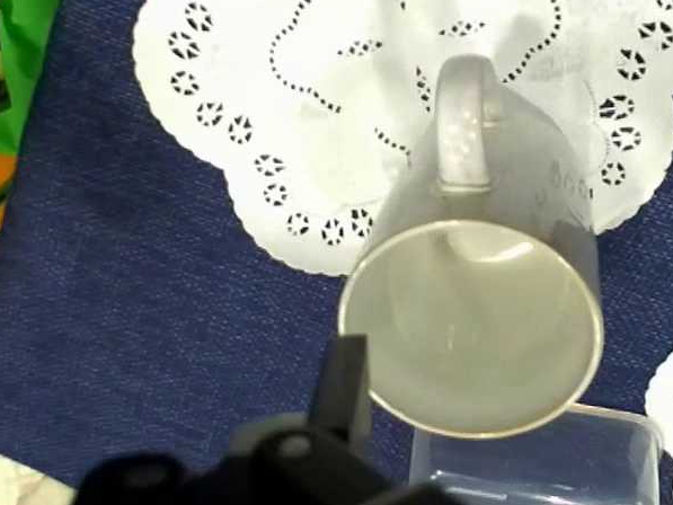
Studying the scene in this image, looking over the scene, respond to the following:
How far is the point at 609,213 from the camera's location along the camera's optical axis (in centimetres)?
36.4

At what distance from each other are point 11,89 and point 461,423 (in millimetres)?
831

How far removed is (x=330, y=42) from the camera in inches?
14.03

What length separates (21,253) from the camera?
44.9 cm

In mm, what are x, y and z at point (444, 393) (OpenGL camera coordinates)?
(38, -49, -284)

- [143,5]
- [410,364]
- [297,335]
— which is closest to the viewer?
[410,364]

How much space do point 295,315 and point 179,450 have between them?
5.04 inches

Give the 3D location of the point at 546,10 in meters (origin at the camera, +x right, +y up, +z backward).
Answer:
(0.085, 0.098, -0.329)

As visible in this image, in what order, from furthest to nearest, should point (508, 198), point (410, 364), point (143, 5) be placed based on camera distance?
point (143, 5), point (410, 364), point (508, 198)

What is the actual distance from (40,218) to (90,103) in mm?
73

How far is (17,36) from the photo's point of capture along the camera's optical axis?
0.94 m

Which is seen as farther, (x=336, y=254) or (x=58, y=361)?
(x=58, y=361)

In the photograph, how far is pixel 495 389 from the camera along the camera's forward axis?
0.924ft

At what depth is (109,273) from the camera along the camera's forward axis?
44.4cm

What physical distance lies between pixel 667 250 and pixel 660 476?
0.14m

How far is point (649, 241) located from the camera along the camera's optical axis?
1.208 feet

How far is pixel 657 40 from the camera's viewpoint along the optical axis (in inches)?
12.71

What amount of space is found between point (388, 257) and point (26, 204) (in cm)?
22.9

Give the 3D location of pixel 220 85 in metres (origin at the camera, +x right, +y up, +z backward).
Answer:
(-0.050, 0.074, -0.377)

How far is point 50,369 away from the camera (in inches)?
19.14

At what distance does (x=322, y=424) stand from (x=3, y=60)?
3.017 ft

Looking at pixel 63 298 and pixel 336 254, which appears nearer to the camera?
pixel 336 254

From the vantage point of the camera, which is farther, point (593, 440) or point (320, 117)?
point (593, 440)
